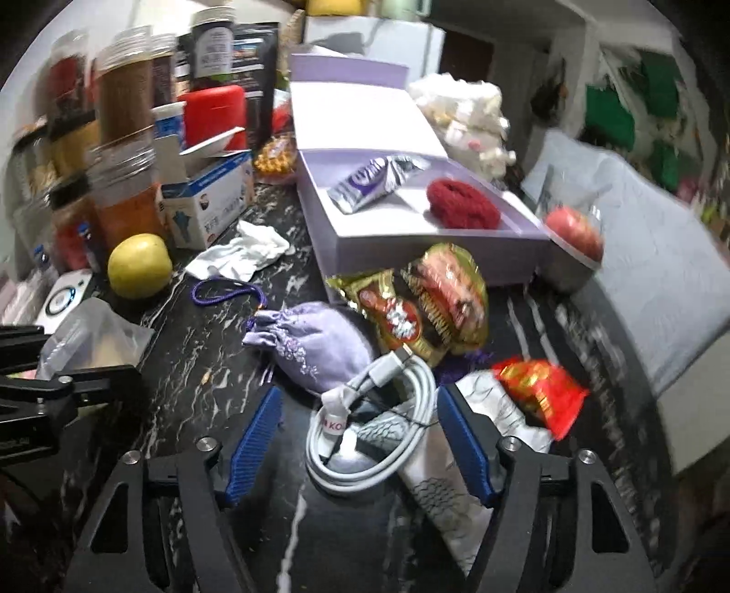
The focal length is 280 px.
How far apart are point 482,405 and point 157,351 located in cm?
20.6

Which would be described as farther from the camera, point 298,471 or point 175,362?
point 175,362

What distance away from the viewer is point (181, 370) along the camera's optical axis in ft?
0.506

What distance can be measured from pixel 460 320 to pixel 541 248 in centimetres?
17.0

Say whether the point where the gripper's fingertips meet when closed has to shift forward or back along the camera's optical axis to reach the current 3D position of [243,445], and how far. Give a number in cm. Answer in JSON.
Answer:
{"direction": "back", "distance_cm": 5.6}

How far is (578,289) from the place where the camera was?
244mm

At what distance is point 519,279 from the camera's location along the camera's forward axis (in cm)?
25.9

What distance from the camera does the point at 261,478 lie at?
0.120 m

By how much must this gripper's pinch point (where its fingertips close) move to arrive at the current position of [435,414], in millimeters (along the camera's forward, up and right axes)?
(-8, -11, 34)

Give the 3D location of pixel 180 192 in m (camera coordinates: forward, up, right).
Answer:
(0.196, 0.105, -0.158)

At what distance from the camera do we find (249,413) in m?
0.089

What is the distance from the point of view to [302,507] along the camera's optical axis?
112 mm

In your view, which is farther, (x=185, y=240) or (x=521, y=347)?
(x=185, y=240)

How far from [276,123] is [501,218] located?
384mm

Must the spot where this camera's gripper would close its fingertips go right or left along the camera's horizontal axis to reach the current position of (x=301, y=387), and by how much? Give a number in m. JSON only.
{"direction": "left", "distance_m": 0.035}

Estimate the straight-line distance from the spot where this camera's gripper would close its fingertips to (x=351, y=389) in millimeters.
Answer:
7

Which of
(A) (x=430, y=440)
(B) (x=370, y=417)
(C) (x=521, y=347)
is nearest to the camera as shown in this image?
(A) (x=430, y=440)

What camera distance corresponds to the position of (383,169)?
29.8 cm

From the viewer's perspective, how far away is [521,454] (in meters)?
0.064

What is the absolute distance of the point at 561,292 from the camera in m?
0.255

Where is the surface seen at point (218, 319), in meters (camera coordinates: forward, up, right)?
(0.187, -0.006, -0.103)

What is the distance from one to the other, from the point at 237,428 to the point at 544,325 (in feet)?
0.849

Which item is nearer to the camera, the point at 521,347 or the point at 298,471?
the point at 298,471

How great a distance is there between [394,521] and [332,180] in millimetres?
372

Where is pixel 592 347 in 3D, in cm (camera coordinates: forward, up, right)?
(21.0, -3.6, 23.6)

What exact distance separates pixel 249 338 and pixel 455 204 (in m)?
0.242

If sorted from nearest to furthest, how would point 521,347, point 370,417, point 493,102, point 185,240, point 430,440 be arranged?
1. point 430,440
2. point 370,417
3. point 521,347
4. point 185,240
5. point 493,102
